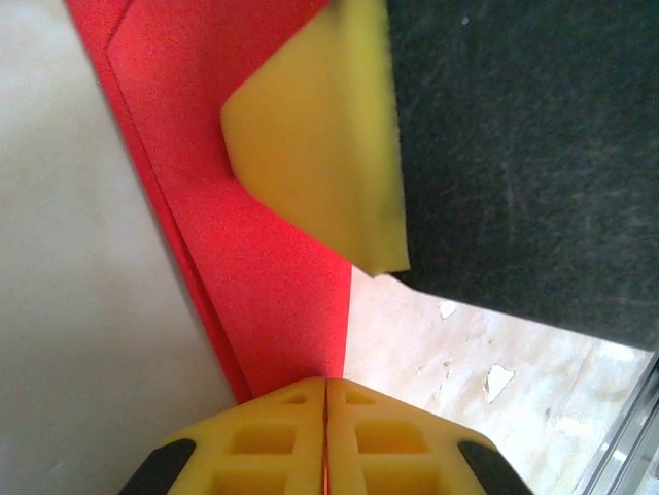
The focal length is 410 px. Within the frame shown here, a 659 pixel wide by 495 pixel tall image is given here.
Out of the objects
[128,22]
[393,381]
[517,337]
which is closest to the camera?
[128,22]

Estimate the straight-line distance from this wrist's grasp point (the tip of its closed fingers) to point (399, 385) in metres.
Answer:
0.027

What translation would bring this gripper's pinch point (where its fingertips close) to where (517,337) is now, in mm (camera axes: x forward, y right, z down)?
(49, 68, -3)

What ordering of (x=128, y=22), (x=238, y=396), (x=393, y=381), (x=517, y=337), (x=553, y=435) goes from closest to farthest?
(x=128, y=22), (x=238, y=396), (x=393, y=381), (x=517, y=337), (x=553, y=435)

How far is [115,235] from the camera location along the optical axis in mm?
67

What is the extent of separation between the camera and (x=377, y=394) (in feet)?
0.266

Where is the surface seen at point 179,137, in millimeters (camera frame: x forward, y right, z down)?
(68, -24, -19)

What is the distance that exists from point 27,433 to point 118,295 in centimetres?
2.5

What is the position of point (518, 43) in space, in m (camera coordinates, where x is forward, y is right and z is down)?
(0.038, 0.019, -0.020)

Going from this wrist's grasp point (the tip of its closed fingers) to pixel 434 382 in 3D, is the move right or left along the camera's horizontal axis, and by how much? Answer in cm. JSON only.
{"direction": "right", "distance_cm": 3.2}

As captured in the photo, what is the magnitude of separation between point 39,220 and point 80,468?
4.3cm

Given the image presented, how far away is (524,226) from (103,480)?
0.079 meters

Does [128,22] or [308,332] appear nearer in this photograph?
[128,22]

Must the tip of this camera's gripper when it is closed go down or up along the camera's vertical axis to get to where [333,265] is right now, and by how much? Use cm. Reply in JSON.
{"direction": "up", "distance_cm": 3.1}

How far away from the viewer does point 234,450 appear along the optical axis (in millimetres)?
67

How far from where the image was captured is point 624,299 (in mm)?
46

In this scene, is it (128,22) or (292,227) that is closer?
(128,22)

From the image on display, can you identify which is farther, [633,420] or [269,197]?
[633,420]

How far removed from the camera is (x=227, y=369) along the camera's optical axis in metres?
0.081

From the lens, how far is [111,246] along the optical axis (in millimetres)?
67

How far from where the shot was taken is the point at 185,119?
0.068 meters

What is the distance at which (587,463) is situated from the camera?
19.6cm

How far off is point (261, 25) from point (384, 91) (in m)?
0.043

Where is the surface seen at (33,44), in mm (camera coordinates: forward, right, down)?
(57, -41, -30)

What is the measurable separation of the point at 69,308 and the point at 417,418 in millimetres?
61

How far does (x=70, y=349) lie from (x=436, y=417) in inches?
2.49

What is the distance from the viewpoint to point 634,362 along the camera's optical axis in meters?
0.214
